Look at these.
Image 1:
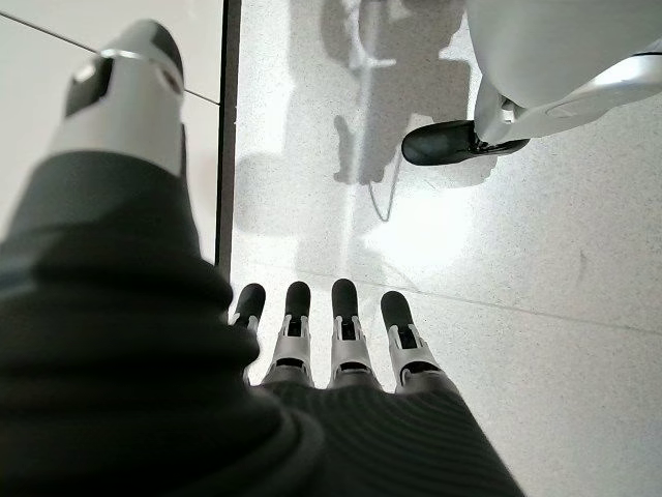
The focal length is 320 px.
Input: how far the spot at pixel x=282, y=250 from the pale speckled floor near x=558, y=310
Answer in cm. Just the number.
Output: 47.6
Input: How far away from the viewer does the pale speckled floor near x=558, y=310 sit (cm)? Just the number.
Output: 54.5
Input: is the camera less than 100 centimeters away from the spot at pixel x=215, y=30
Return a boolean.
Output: True
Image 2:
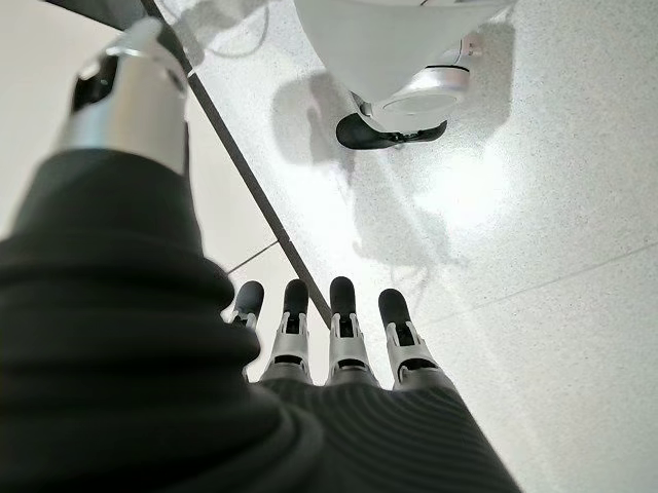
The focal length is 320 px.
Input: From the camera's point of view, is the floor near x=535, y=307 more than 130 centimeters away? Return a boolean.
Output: False
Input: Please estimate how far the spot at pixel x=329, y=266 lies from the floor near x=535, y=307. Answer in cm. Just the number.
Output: 36.7
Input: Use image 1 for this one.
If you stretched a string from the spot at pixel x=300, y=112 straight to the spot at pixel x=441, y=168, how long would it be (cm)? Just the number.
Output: 26.8
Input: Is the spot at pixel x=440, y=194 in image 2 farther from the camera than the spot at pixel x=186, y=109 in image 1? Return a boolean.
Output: True
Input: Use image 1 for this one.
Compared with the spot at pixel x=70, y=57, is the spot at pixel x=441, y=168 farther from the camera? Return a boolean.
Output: True
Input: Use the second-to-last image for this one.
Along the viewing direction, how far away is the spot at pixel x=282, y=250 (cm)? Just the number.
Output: 64.1
